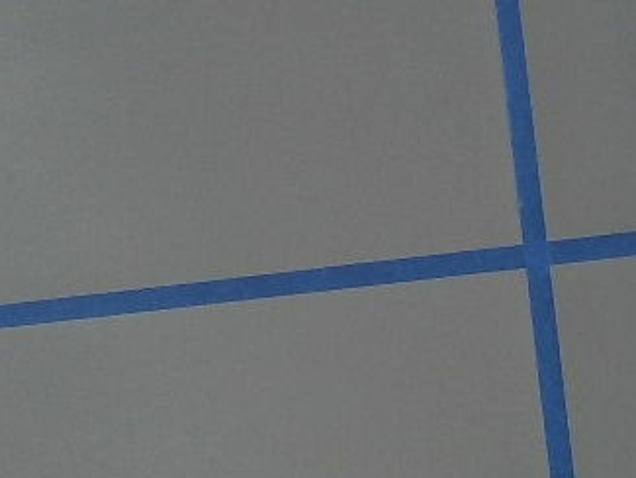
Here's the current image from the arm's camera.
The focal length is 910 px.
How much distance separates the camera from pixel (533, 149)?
0.369 meters
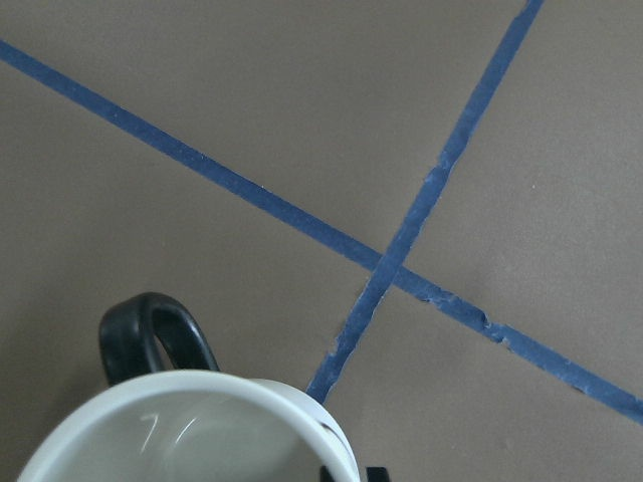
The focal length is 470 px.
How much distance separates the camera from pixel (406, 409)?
0.204 meters
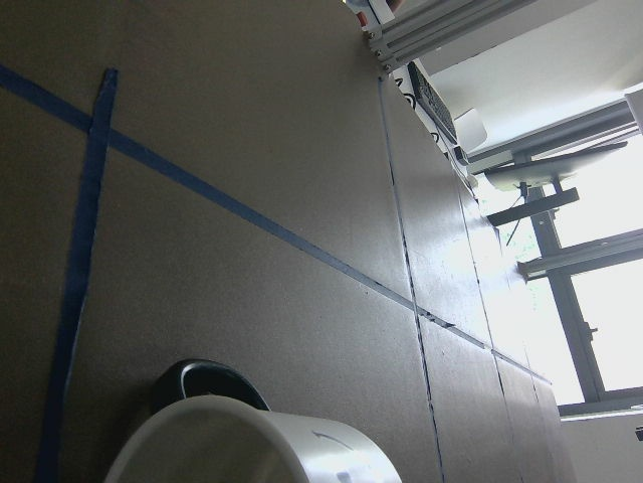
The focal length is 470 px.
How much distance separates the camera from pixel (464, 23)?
0.624 meters
